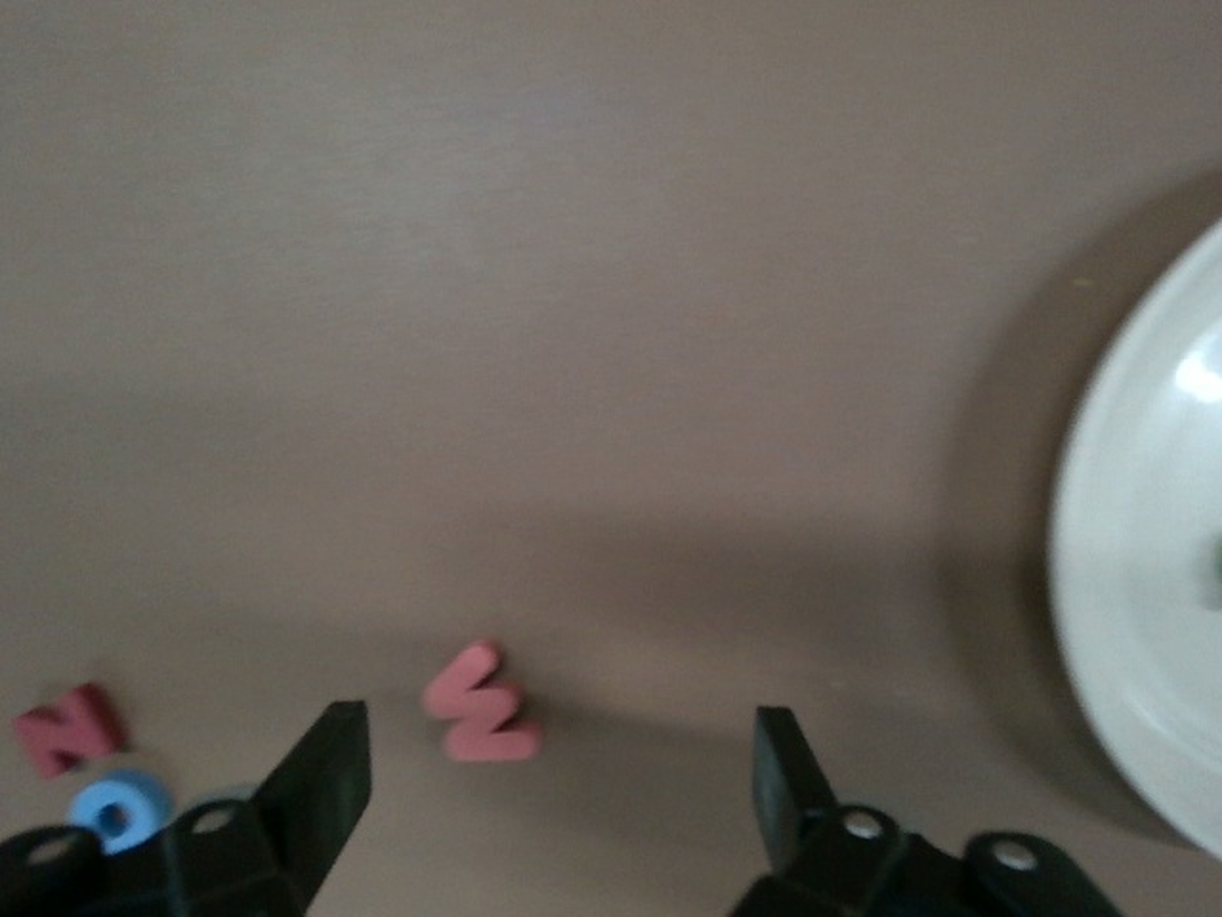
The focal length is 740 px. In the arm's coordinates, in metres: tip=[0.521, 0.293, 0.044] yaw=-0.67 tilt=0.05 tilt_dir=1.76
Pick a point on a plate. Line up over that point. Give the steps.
Plate: at (1138, 486)
Going straight down, the gripper lands at: (583, 652)
Error right in the image ≈ 0.149 m
Error up in the image ≈ 0.048 m
Image right, in the arm's axes = (cos(yaw), sin(yaw)) = (cos(-0.67), sin(-0.67)) = (0.784, -0.621)
Image up, in the arm's axes = (-sin(yaw), cos(yaw)) = (0.621, 0.784)
Move = error right · image right + error up · image up = 0.149 · (0.784, -0.621) + 0.048 · (0.621, 0.784) = (0.147, -0.055) m
New position = tip + move = (0.521, 0.293) + (0.147, -0.055) = (0.668, 0.238) m
Distance to move = √(0.147² + (-0.055)²) = 0.157 m
Lined up already (within 0.02 m)? 0.157 ≥ 0.02, so no
